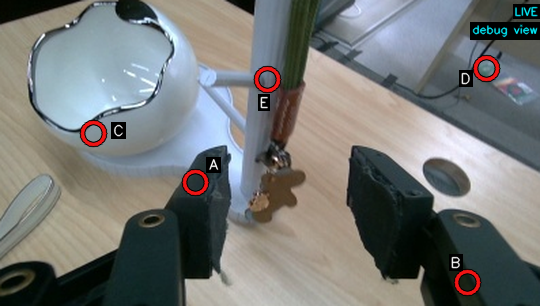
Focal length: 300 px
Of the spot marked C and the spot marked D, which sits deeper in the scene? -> the spot marked D
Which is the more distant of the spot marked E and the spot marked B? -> the spot marked E
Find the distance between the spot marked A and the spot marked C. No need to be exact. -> 164 mm
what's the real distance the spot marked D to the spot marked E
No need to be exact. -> 1977 mm
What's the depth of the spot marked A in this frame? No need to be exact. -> 80 mm
